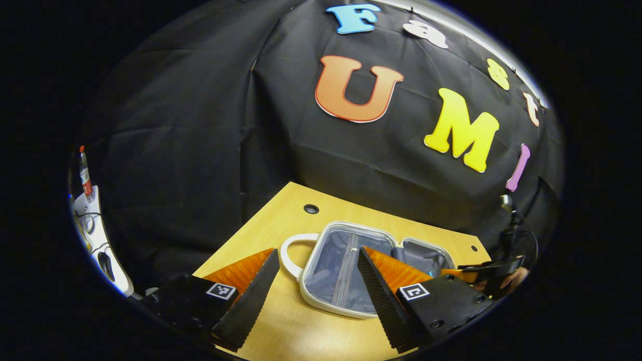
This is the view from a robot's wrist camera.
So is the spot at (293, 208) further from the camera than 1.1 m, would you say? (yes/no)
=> no
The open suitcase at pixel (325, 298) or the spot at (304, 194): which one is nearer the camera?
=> open suitcase at pixel (325, 298)
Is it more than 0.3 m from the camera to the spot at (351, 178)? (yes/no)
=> yes
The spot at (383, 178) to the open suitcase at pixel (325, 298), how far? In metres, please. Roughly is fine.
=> 0.49
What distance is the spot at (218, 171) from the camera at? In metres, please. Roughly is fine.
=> 0.53
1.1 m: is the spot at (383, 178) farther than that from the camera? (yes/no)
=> no
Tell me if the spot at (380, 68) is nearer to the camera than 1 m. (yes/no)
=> yes
